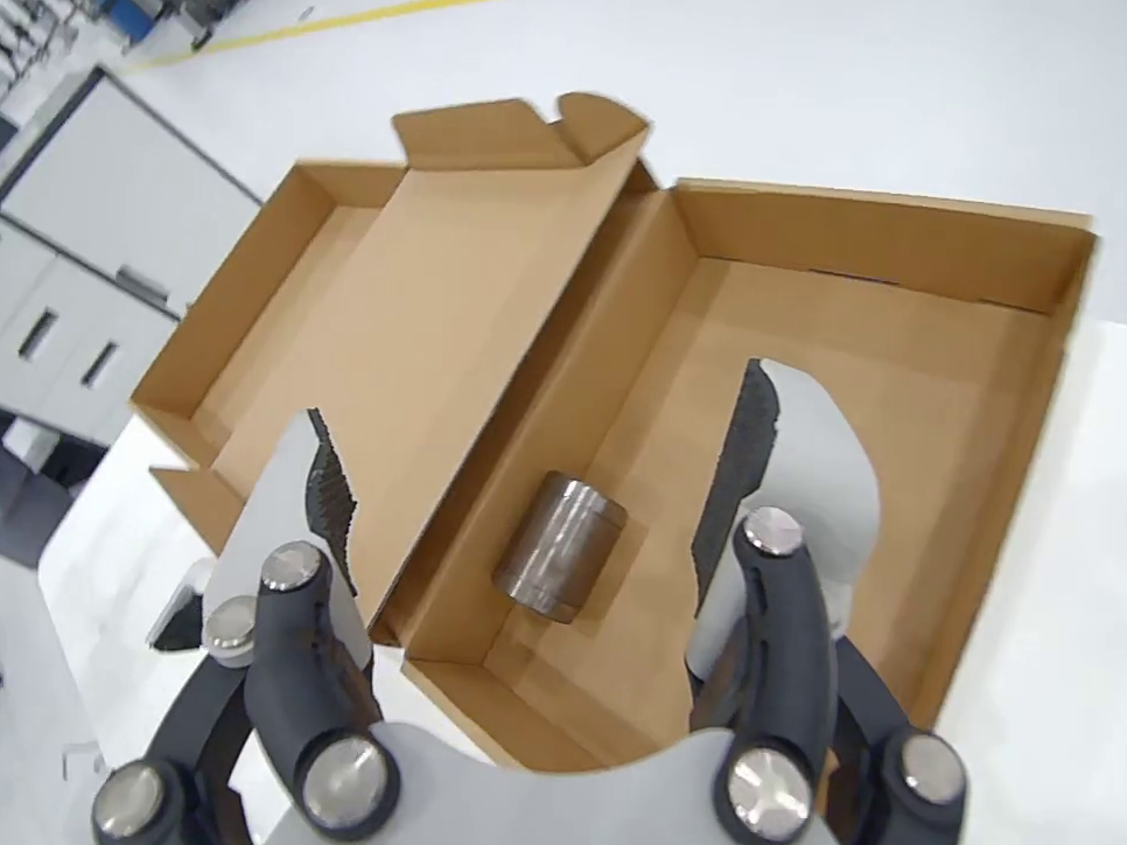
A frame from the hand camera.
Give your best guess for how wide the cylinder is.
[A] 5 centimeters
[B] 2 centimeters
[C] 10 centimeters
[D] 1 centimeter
[A]
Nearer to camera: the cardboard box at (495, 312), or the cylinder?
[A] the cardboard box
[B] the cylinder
[B]
